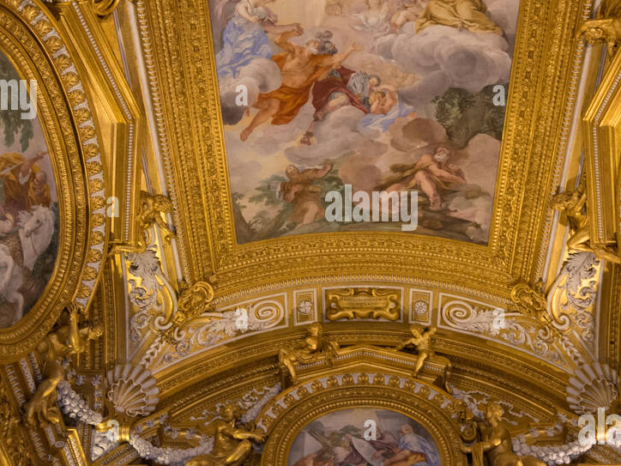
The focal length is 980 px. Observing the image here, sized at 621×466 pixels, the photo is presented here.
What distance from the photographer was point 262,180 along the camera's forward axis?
14.1 meters

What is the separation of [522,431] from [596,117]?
446cm

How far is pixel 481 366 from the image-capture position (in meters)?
14.4

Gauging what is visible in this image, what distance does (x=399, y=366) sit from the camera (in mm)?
13889

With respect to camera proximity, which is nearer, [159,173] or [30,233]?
[30,233]

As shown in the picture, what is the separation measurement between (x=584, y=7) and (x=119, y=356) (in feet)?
25.4

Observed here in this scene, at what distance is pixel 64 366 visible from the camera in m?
12.4

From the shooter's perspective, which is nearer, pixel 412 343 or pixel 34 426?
pixel 34 426

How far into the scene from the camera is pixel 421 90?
13.2 metres

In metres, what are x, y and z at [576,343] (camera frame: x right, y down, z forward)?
(3.81, 1.58, 13.73)

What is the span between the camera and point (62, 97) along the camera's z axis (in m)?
11.8

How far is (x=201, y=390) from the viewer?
1426cm

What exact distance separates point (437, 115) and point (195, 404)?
5.37m

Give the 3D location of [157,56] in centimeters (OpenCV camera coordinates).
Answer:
(-193, -224, 1254)

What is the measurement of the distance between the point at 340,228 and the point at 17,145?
522 centimetres

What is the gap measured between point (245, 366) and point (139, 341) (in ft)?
5.43

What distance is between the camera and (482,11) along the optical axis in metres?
12.3

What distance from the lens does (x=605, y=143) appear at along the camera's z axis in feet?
40.0

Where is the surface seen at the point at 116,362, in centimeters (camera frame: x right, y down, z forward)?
(-268, 180, 1368)

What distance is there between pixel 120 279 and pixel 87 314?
0.75 meters

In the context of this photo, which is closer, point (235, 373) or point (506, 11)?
point (506, 11)
